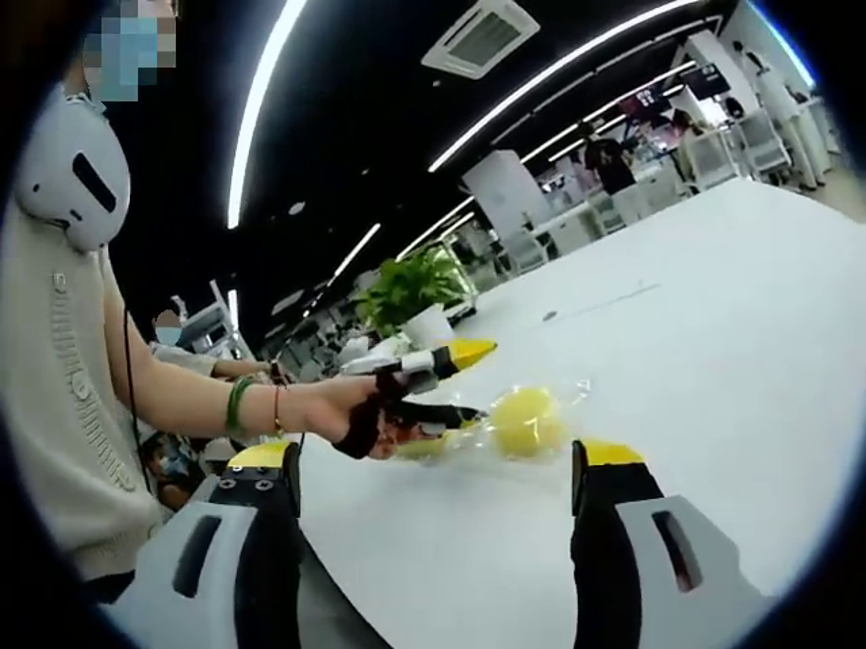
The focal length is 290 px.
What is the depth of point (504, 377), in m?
0.461
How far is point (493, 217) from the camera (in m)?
5.270
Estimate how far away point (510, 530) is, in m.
0.182
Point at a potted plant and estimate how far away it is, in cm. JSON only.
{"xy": [413, 291], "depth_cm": 87.0}
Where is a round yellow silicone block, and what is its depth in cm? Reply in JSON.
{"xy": [528, 426], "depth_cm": 25.4}
